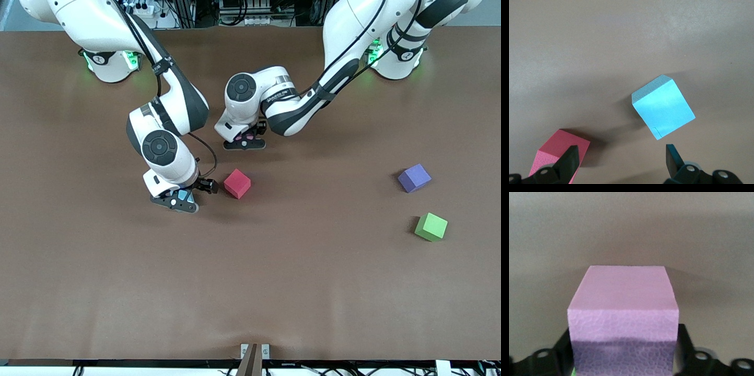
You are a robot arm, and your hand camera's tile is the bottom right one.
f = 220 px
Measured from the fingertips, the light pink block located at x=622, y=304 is 2.2 in away.
